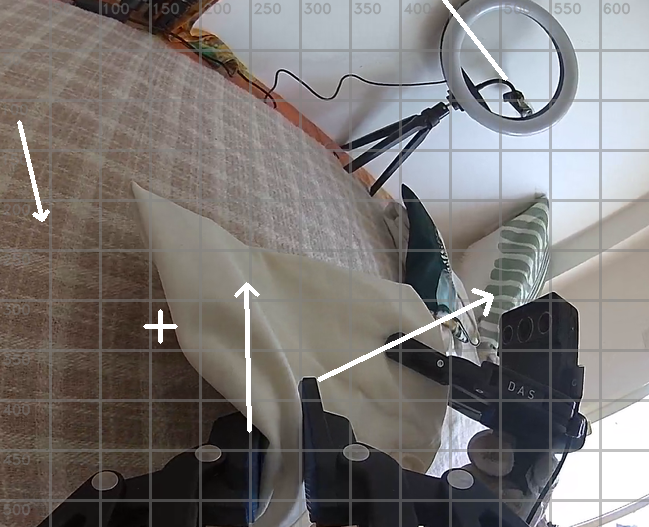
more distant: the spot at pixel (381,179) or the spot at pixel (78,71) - The spot at pixel (381,179)
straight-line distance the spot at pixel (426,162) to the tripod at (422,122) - 0.20 m
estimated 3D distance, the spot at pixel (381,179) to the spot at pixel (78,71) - 0.48 m
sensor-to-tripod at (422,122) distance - 0.50 m
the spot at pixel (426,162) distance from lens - 0.69 m
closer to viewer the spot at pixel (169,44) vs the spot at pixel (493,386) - The spot at pixel (493,386)
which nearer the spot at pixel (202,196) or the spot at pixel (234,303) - The spot at pixel (234,303)
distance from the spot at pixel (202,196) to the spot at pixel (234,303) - 0.14 m
